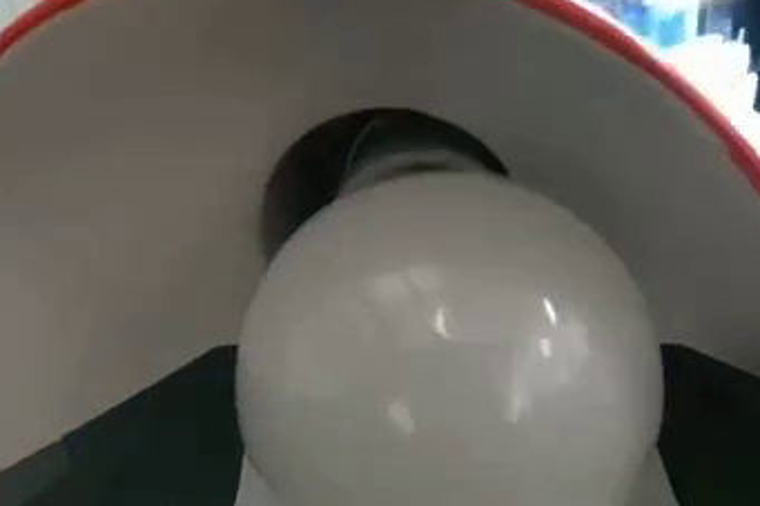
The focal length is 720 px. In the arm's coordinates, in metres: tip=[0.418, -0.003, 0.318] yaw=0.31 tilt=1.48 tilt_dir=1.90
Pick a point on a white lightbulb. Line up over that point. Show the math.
White lightbulb: pixel (440, 384)
Spot straight below the gripper: (455, 375)
Offset right in the picture ≈ -0.001 m
Offset up in the picture ≈ -0.025 m
Picture right, in the arm's axes = (cos(yaw), sin(yaw)) = (cos(0.31), sin(0.31)) = (0.952, 0.305)
Picture up, in the arm's axes = (-sin(yaw), cos(yaw)) = (-0.305, 0.952)
Move = offset right * picture right + offset up * picture up = -0.001 * (0.952, 0.305) + (-0.025) * (-0.305, 0.952) = (0.007, -0.024) m
Goal = tip + move = (0.418, -0.003) + (0.007, -0.024) = (0.425, -0.027) m
Length of the move = sqrt(0.007^2 + (-0.024)^2) = 0.025 m
Lined up to begin with (within 0.02 m)? 0.025 >= 0.02, so no
